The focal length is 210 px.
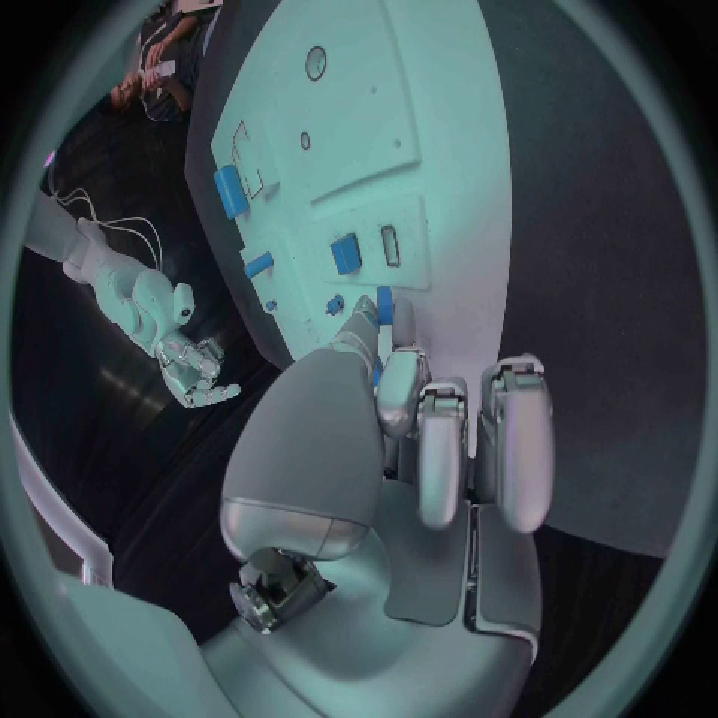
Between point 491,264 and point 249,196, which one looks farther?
point 249,196

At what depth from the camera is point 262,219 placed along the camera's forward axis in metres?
0.22

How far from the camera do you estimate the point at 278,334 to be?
0.42 metres

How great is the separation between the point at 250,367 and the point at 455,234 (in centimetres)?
130.8

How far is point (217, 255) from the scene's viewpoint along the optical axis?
0.43 meters

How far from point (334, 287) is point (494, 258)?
0.518 feet

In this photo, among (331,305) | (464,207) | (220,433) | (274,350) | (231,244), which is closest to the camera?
(464,207)

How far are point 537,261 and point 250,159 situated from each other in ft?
0.85

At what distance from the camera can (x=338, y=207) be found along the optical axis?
14.9 centimetres

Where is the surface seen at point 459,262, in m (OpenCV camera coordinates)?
(0.062, -0.051, 0.116)

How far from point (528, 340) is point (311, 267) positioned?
8.24 inches

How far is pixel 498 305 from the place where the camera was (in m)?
0.11

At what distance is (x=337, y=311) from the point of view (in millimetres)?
214

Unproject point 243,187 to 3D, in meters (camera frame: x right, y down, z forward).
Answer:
(-0.154, -0.179, 0.200)

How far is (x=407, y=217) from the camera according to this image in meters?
0.12

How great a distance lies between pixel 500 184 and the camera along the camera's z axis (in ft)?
0.25

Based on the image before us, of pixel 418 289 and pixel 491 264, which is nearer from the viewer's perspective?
pixel 491 264

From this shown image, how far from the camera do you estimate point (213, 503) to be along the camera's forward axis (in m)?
0.60

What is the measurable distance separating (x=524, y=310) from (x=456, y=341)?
56mm

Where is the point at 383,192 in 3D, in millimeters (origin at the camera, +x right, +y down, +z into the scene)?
(14, -92, 121)

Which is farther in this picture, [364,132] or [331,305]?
[331,305]

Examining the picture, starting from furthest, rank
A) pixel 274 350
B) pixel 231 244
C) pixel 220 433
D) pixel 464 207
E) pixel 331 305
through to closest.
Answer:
pixel 220 433 → pixel 274 350 → pixel 231 244 → pixel 331 305 → pixel 464 207

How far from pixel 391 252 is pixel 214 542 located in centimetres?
85.1
